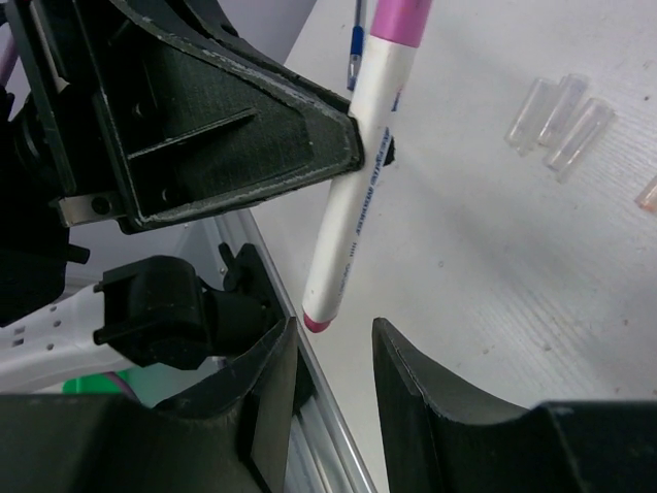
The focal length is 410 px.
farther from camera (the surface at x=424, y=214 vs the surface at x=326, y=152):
the surface at x=424, y=214
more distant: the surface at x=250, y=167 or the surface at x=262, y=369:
the surface at x=250, y=167
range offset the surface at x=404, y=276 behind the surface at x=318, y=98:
193mm
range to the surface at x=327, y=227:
121mm
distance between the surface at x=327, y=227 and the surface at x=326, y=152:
24mm
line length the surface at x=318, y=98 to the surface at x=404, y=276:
212mm
